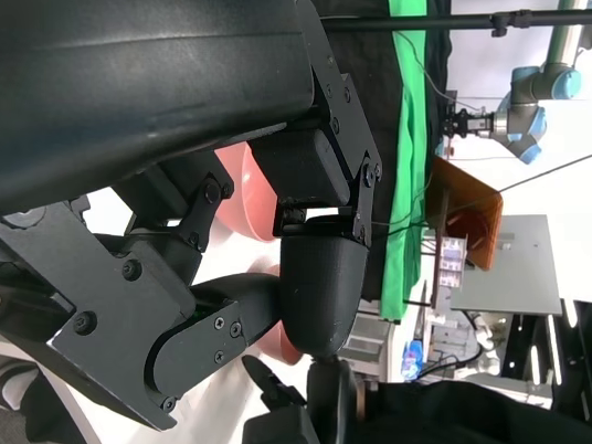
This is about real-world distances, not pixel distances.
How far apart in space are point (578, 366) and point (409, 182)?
4.23 metres

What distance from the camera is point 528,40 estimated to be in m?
1.65

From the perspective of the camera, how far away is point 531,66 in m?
1.21

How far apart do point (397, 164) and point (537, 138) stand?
2.149 feet

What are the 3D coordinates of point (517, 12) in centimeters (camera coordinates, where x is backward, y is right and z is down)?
(-71.5, 37.4, -35.5)

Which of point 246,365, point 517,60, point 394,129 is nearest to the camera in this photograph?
point 246,365

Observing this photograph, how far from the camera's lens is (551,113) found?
1672 millimetres

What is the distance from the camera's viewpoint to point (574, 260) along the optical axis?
1952mm

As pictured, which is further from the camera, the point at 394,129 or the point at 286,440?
the point at 394,129

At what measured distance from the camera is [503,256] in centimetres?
149.7

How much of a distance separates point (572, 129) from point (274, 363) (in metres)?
1.67

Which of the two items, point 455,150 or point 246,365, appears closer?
point 246,365

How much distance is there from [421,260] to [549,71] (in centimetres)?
62.3

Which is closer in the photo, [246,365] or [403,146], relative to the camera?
[246,365]

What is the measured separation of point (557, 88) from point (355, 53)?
65.6cm

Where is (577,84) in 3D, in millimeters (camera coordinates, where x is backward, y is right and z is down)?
(-1111, 745, -366)

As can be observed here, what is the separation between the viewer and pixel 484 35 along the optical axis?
1696mm

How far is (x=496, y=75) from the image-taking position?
175.1 cm

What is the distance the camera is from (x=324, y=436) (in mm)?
363

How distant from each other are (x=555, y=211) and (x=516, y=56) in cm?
69.0

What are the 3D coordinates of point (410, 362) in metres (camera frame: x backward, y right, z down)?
(-1.561, 0.414, 0.511)

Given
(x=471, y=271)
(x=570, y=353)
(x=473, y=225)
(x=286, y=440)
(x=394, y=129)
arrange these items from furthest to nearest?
(x=570, y=353), (x=471, y=271), (x=473, y=225), (x=394, y=129), (x=286, y=440)

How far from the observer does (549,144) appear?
5.676 feet
